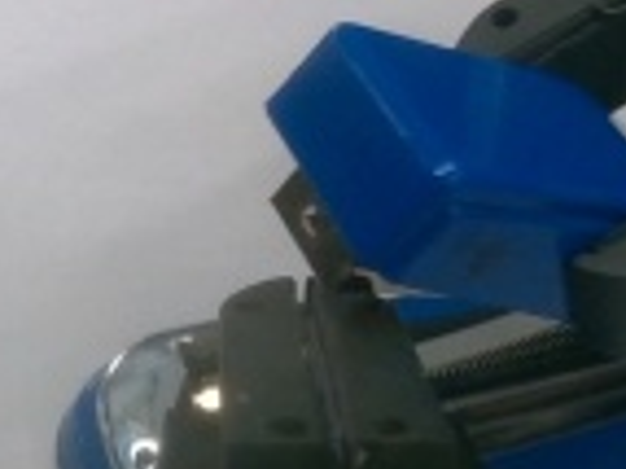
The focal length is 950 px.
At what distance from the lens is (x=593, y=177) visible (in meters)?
0.104

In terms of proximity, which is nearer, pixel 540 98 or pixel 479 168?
pixel 479 168

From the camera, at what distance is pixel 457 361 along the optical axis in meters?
0.137

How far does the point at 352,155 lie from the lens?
0.090 m

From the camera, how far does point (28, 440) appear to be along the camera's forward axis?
14.9cm

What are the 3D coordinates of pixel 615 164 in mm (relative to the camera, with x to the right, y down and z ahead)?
(32, -7, 108)

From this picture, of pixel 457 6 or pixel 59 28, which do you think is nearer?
pixel 59 28

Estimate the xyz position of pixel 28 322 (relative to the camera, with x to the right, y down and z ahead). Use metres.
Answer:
(-0.052, 0.016, 0.168)

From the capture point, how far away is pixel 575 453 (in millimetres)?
147

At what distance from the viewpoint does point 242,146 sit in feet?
0.729

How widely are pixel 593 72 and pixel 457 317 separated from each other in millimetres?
45

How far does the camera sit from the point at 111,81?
231 millimetres

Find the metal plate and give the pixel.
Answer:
(168, 392)

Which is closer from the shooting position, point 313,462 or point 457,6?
point 313,462

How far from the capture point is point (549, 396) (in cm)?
13.5

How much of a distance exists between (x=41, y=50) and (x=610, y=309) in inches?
6.73

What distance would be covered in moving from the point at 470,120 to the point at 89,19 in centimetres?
18.0

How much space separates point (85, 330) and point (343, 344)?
10.4 cm
